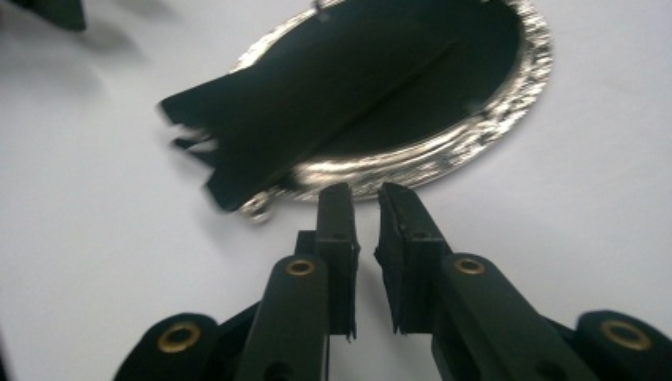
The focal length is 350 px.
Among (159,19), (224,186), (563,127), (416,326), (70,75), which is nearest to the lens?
(416,326)

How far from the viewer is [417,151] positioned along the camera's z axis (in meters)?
0.140

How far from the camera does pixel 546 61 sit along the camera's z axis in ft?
0.542

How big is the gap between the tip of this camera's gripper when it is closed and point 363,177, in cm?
2.9

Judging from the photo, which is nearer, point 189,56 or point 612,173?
point 612,173

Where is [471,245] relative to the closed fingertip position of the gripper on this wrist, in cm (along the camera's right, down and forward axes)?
(4.0, 1.3, 1.2)

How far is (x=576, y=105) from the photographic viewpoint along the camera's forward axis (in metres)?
0.153

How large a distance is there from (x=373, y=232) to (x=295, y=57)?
89 millimetres

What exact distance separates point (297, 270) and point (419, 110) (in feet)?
0.340

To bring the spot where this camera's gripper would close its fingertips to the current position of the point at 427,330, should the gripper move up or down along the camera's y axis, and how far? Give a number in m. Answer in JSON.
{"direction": "down", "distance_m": 0.024}

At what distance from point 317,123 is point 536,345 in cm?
11.1

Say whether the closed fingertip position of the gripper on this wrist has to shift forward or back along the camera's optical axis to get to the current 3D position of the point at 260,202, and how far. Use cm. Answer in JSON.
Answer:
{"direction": "forward", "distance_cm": 2.2}

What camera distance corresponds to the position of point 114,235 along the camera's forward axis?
13.6 centimetres

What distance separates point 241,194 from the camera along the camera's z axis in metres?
0.124

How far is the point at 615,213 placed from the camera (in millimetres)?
126

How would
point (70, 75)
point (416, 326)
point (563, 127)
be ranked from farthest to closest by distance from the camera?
point (70, 75), point (563, 127), point (416, 326)

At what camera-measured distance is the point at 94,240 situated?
13.6cm

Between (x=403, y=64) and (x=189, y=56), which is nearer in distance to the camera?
(x=403, y=64)

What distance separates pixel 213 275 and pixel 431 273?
0.085 meters

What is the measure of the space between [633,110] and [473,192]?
0.280 feet

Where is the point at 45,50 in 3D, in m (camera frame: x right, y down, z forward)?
(-0.173, -0.083, 0.204)

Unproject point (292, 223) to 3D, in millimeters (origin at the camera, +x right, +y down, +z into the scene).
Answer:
(-17, 13, 134)

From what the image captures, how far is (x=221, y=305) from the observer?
0.119 metres

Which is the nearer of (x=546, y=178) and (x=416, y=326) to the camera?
(x=416, y=326)

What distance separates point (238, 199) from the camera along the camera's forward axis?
4.86 inches

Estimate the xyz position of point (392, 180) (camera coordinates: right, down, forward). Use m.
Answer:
(0.023, -0.004, 0.138)

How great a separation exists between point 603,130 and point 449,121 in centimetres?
6.5
